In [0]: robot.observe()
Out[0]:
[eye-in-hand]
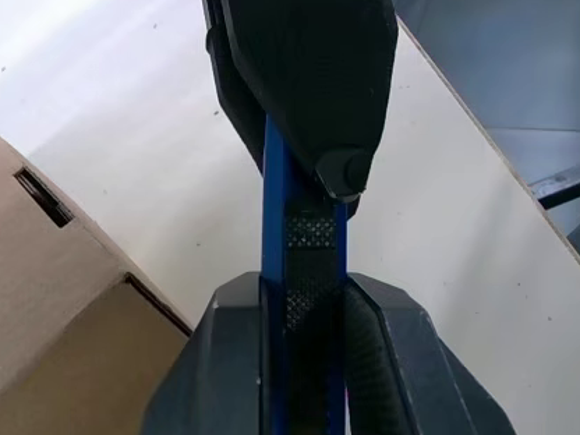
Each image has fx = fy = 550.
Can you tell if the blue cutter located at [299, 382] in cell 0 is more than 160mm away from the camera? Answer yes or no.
no

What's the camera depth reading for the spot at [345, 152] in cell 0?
Close to 96mm.

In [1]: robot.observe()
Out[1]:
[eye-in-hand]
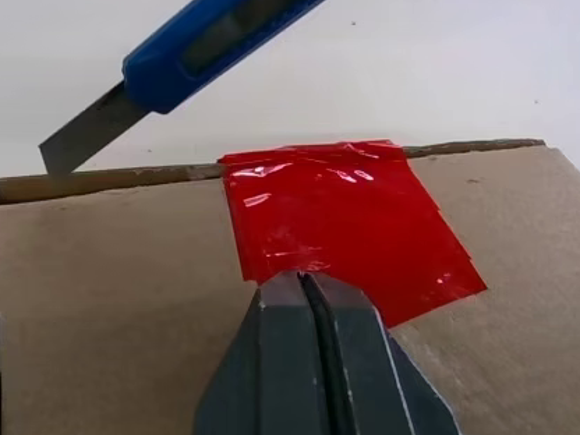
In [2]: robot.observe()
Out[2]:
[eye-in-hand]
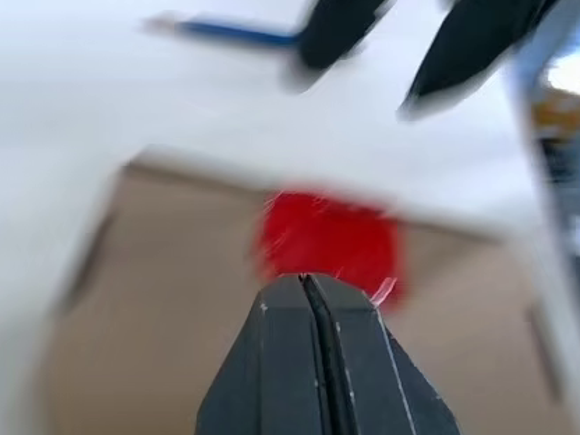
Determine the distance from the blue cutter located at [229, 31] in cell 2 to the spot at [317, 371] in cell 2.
Around 395mm.

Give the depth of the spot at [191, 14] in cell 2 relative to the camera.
Somewhere near 431mm.

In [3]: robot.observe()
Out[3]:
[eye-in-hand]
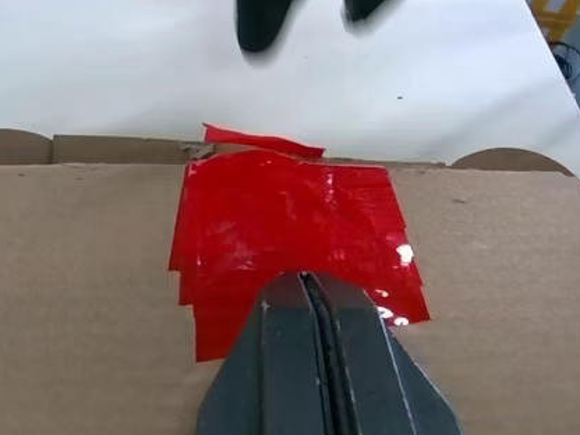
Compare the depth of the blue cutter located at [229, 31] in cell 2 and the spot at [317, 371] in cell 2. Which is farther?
the blue cutter located at [229, 31] in cell 2

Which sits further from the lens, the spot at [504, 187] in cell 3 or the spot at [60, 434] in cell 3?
It would be the spot at [504, 187] in cell 3.

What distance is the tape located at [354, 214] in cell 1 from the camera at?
129mm or so.

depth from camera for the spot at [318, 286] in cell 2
About 83mm.

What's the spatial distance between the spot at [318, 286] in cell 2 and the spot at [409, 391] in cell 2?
That's roughly 23mm.

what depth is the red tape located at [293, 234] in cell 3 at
Estimated at 111mm.

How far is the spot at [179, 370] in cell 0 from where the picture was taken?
Its depth is about 69mm.

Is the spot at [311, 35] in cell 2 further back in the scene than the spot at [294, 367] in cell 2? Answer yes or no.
yes

